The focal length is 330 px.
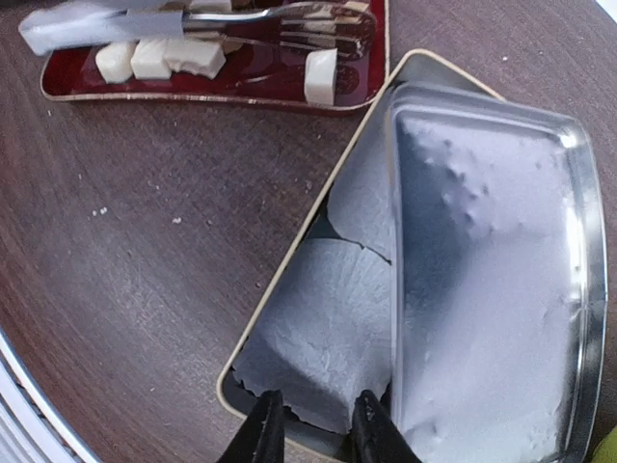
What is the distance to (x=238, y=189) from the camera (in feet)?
0.58

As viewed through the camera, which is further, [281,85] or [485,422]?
[281,85]

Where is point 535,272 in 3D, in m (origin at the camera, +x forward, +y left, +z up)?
(0.124, -0.101, -0.020)

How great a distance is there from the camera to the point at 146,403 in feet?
0.50

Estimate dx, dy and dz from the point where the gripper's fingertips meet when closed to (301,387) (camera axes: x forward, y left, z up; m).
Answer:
(0.061, 0.008, -0.025)

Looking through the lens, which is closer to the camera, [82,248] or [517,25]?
[82,248]

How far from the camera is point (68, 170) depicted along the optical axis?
0.563 feet

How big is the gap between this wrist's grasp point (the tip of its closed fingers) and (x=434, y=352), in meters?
0.05

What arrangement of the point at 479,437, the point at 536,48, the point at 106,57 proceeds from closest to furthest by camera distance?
the point at 479,437 → the point at 106,57 → the point at 536,48

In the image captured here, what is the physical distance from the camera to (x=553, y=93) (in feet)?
0.68

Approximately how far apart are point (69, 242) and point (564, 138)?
29.0cm

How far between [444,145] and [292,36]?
4.33 inches

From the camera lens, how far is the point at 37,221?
16.5 cm

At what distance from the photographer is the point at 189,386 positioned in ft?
0.52

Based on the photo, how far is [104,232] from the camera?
0.549 feet

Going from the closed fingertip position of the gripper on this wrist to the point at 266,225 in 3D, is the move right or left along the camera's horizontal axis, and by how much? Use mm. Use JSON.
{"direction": "left", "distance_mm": 27}

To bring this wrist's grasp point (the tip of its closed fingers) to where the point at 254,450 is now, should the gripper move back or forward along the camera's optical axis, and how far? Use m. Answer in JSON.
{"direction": "back", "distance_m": 0.032}

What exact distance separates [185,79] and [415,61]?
0.14 meters

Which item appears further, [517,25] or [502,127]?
[517,25]

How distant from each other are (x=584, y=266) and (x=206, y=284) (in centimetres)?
20.1

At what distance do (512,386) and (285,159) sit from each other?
164 millimetres

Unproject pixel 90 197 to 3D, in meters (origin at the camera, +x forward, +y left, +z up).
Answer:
(0.170, 0.138, 0.020)

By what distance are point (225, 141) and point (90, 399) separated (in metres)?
0.18

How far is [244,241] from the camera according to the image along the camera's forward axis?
17.2 centimetres

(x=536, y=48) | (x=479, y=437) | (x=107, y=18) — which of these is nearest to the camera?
(x=479, y=437)

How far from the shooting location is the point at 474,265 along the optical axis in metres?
0.12

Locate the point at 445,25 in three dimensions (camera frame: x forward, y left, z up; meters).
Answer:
(0.208, -0.104, 0.160)
